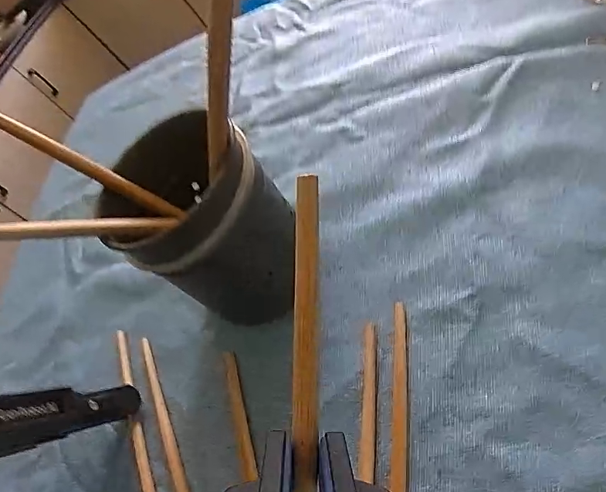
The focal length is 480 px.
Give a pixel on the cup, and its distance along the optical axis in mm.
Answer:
[221, 245], 207 mm

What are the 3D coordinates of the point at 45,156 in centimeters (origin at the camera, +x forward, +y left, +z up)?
(119.0, 72.1, 27.7)

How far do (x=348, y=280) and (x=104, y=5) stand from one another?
1522 mm

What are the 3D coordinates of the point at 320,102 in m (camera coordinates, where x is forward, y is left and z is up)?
(0.347, -0.013, 0.109)

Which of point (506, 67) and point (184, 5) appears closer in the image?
point (506, 67)

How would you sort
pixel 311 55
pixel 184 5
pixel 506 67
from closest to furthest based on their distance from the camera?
1. pixel 506 67
2. pixel 311 55
3. pixel 184 5

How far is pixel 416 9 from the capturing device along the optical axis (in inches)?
14.48

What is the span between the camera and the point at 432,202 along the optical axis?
0.258 metres

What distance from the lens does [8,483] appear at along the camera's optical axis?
0.292 metres

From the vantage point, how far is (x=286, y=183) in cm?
31.7

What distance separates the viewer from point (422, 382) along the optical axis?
0.682 feet

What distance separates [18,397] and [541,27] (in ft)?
1.316

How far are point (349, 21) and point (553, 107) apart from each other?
0.707 feet

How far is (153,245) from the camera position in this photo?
193mm

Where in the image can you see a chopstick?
(306, 291)

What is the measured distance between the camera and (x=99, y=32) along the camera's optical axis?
142.5cm

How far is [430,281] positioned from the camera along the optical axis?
23.4cm

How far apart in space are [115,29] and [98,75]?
17.5 centimetres

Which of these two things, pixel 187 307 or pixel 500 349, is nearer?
pixel 500 349
